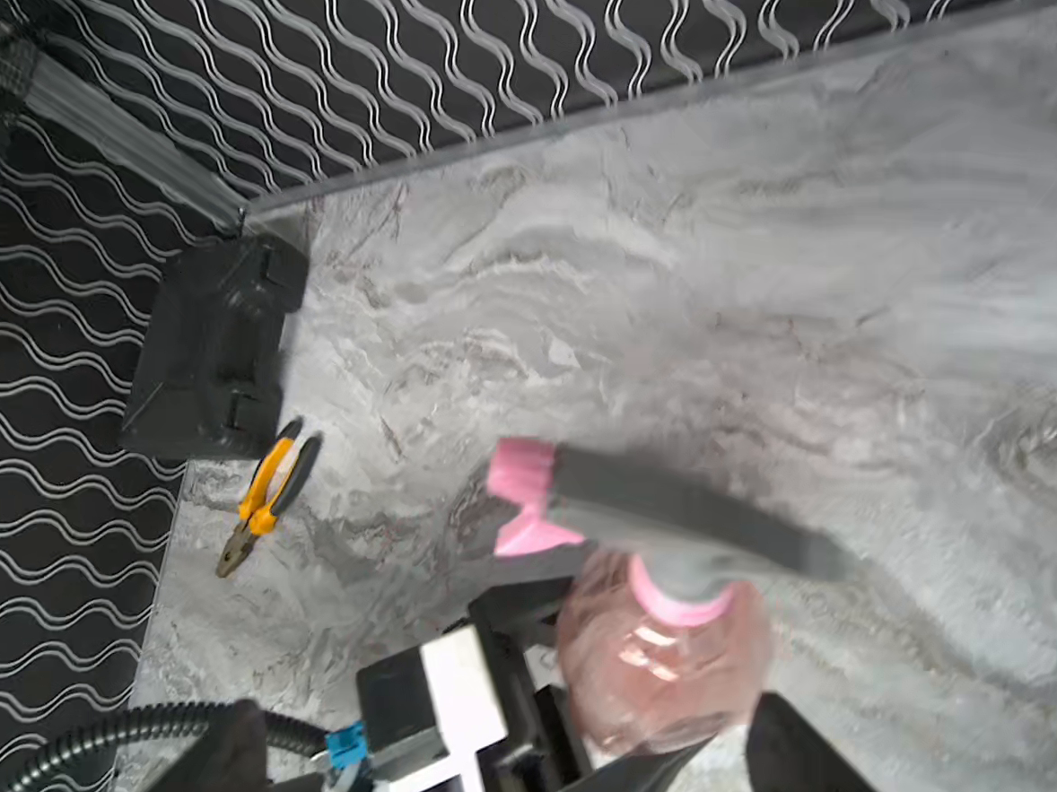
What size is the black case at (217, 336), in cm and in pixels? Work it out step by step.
Actual size ≈ 23.2 cm
Opposite edges: (193, 458), (236, 241)
Apparent size = √((236 − 193)² + (458 − 241)²) = 221 px
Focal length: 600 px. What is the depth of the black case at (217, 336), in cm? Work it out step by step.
Distance from the camera = focal length × actual size ÷ apparent size = 600 × 23.2 ÷ 221 = 63.0 cm
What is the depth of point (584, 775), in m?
0.251
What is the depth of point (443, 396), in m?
0.577
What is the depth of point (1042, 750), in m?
0.329
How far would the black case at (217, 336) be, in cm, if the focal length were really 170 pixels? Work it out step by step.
Distance from the camera = focal length × actual size ÷ apparent size = 170 × 23.2 ÷ 221 = 17.8 cm
